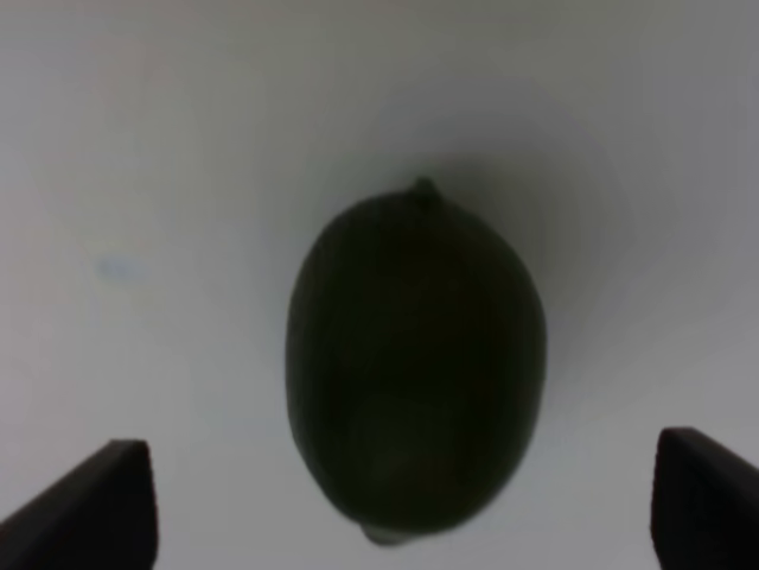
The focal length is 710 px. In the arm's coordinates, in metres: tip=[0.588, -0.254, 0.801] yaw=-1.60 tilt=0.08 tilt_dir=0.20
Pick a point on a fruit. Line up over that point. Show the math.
Fruit: at (415, 369)
Where the gripper would land: (401, 402)
Gap right in the picture ~ 0.003 m
Gap up in the picture ~ 0.006 m
Picture right, in the arm's axes = (cos(yaw), sin(yaw)) = (cos(-1.60), sin(-1.60)) = (-0.029, -1.000)
Picture up, in the arm's axes = (-sin(yaw), cos(yaw)) = (1.000, -0.029)
Move = gap right * picture right + gap up * picture up = 0.003 * (-0.029, -1.000) + 0.006 * (1.000, -0.029) = (0.006, -0.003) m
New position = tip + move = (0.588, -0.254) + (0.006, -0.003) = (0.594, -0.257) m
Distance to move = sqrt(0.006**2 + (-0.003)**2) = 0.007 m
Already lined up (within 0.02 m)? 0.007 < 0.02, so yes
